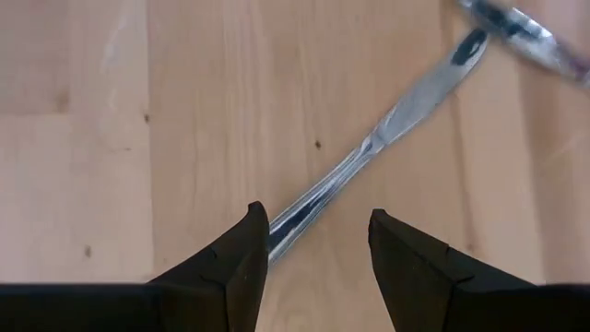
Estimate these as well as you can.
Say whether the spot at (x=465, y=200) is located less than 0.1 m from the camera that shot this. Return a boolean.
False

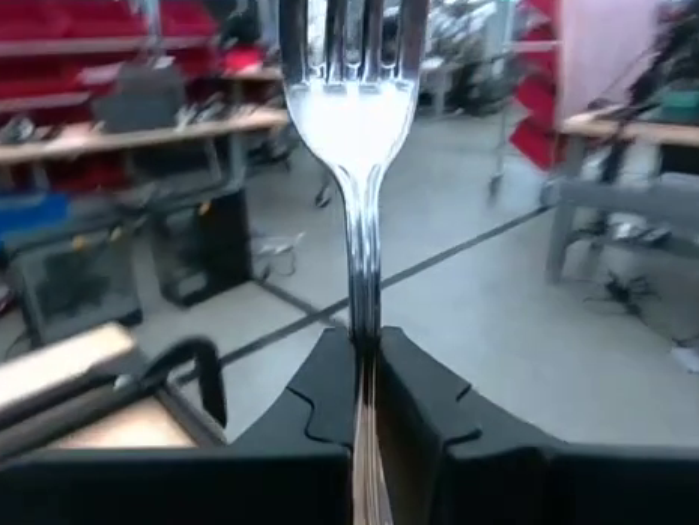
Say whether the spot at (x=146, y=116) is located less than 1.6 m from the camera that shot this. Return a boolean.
False

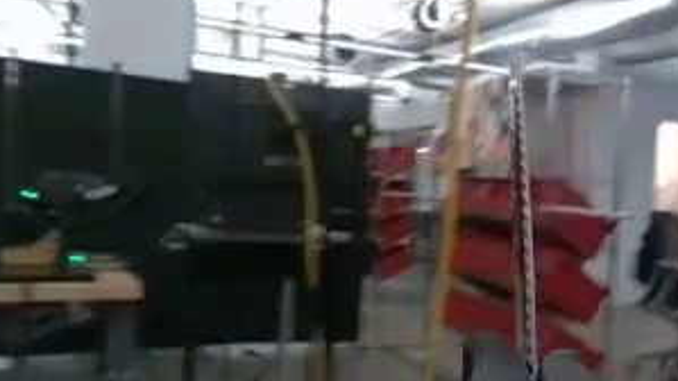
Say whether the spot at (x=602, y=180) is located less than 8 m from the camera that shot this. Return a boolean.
True

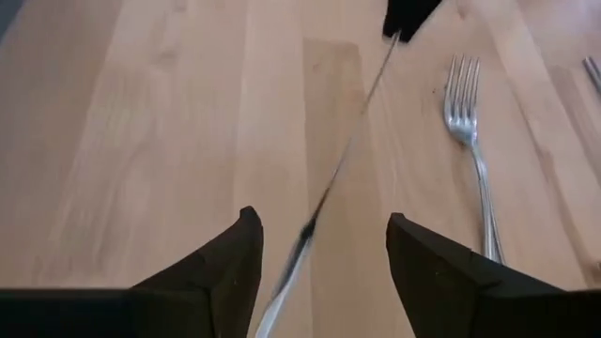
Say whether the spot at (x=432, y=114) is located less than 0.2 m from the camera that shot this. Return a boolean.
False

